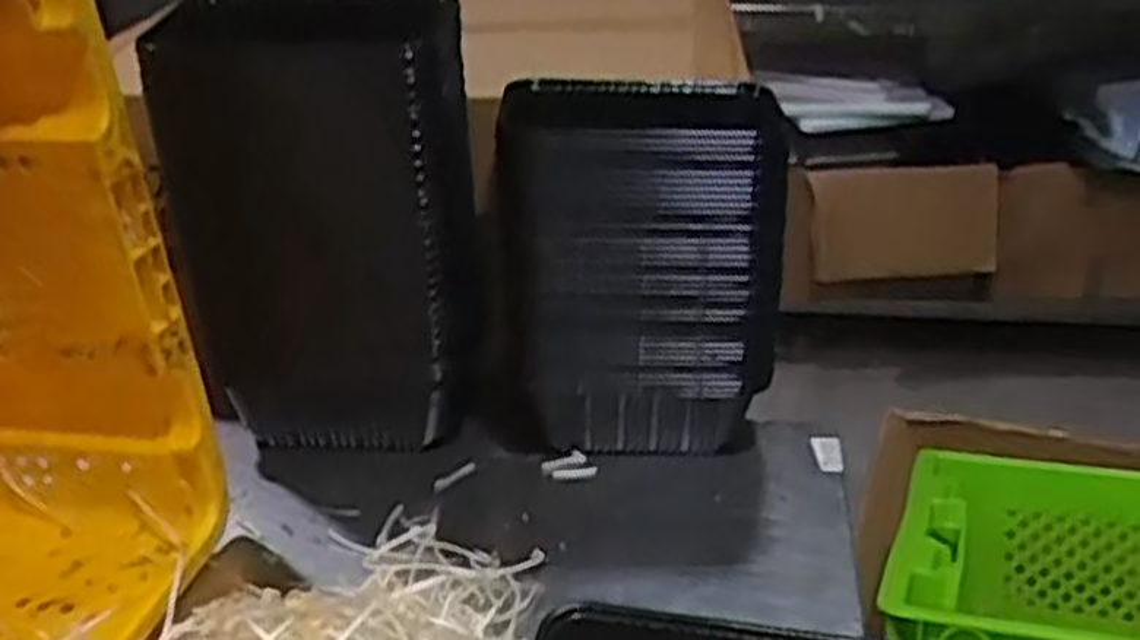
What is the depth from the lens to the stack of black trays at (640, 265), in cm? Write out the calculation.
Edge pixels: (640, 81), (640, 454)
Real size parallel to the image plane ≈ 26.3 cm
Apparent size = 454 - 81 = 373 px
Focal length ≈ 1140 px
Depth = focal length × real size / apparent size = 1140 × 26.3 / 373 = 80.4 cm
